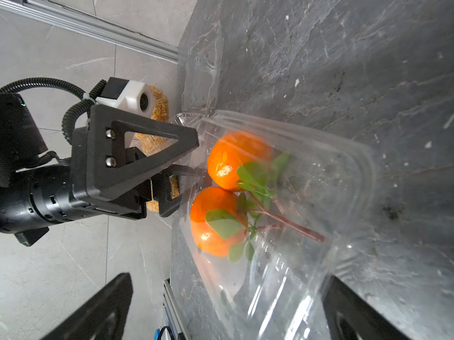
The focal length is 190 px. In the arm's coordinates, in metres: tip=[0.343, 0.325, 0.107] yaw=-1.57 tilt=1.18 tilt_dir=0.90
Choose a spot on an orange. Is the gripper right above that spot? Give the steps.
Orange: pixel (226, 151)
Going straight down, the gripper lands at: (343, 260)
Offset right in the picture ~ -0.063 m
Offset up in the picture ~ 0.079 m
Picture right, in the arm's axes = (cos(yaw), sin(yaw)) = (cos(-1.57), sin(-1.57)) = (0.001, -1.000)
Picture up, in the arm's axes = (-sin(yaw), cos(yaw)) = (1.000, 0.001)
Move = offset right * picture right + offset up * picture up = -0.063 * (0.001, -1.000) + 0.079 * (1.000, 0.001) = (0.079, 0.063) m
Target = tip + move = (0.343, 0.325) + (0.079, 0.063) = (0.422, 0.388) m
Distance to move = sqrt(0.079**2 + 0.063**2) = 0.101 m
Lined up (within 0.02 m)? 0.101 >= 0.02, so no
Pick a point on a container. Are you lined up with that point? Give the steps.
Container: pixel (262, 290)
Going straight down, the gripper lands at: (343, 260)
Offset right in the picture ~ -0.093 m
Offset up in the picture ~ -0.051 m
Picture right, in the arm's axes = (cos(yaw), sin(yaw)) = (cos(-1.57), sin(-1.57)) = (0.001, -1.000)
Picture up, in the arm's axes = (-sin(yaw), cos(yaw)) = (1.000, 0.001)
Move = offset right * picture right + offset up * picture up = -0.093 * (0.001, -1.000) + (-0.051) * (1.000, 0.001) = (-0.051, 0.093) m
Target = tip + move = (0.343, 0.325) + (-0.051, 0.093) = (0.292, 0.418) m
Distance to move = sqrt((-0.051)**2 + 0.093**2) = 0.106 m
Lined up (within 0.02 m)? 0.106 >= 0.02, so no
